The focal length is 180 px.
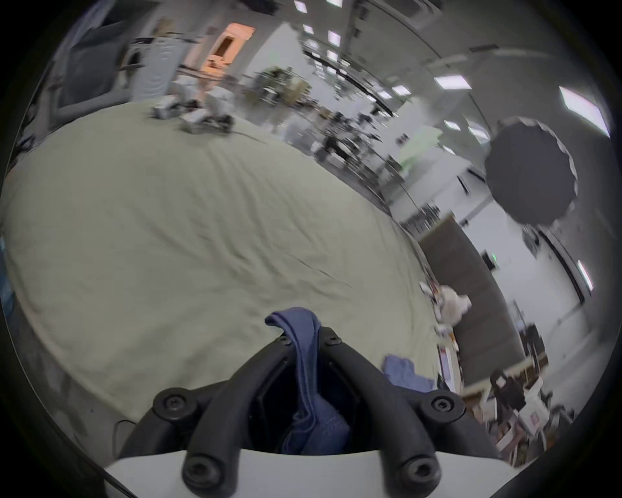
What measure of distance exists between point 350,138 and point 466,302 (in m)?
4.082

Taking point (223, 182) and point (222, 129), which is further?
point (222, 129)

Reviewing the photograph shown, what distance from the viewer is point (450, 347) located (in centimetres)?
64.5

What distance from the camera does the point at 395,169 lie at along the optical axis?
339.7 cm

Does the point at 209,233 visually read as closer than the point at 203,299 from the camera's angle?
No

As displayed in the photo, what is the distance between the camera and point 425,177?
2.808 m

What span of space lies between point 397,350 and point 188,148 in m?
0.881

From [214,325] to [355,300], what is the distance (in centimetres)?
34.3

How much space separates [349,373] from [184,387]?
240 millimetres

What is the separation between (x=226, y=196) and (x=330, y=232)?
1.136ft

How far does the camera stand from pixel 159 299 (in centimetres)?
20.4

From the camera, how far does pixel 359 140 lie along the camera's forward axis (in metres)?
3.723

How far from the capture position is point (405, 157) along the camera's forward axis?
332.9cm

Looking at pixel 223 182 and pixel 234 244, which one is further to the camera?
pixel 223 182

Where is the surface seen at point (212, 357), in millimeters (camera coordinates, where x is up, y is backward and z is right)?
(-153, -205, -139)

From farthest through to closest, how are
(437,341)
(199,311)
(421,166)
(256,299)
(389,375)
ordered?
(421,166), (437,341), (389,375), (256,299), (199,311)

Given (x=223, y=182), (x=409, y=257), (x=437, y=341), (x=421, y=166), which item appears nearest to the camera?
(x=223, y=182)

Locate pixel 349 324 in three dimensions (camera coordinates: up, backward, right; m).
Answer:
(-0.172, -0.396, 0.088)

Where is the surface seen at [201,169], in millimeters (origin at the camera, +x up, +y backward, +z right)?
(225, -425, -311)

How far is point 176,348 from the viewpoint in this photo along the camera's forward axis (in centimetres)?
18.1

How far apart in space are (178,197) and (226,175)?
181 mm

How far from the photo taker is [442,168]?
2463 millimetres

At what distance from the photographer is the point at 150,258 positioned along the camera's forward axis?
0.226m
